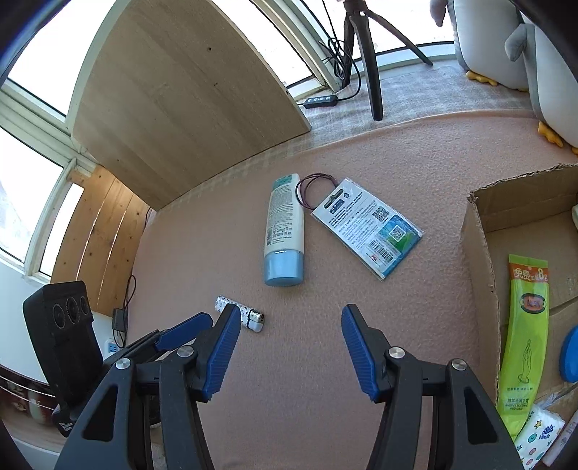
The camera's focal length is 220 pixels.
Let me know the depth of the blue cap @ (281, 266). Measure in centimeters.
21.8 cm
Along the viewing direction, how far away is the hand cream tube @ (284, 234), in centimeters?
23.1 cm
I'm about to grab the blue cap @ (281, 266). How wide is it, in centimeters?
4.1 cm
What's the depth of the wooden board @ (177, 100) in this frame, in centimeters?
28.7 cm
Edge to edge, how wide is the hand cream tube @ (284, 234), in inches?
1.7 in
